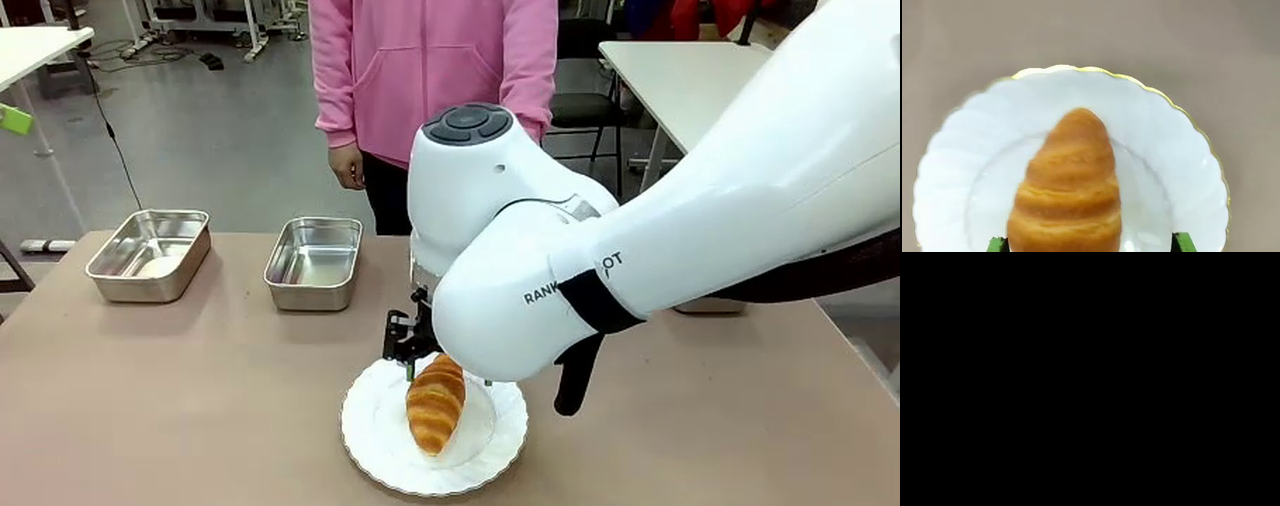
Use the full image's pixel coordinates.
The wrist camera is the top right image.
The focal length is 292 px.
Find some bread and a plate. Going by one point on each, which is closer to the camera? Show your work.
Bread: at (1066, 221), depth ~ 15.1 cm
Plate: at (948, 197), depth ~ 18.8 cm
Depths: 15.1 < 18.8
Answer: bread
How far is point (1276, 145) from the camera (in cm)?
18.0
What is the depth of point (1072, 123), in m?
0.16
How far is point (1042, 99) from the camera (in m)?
0.17
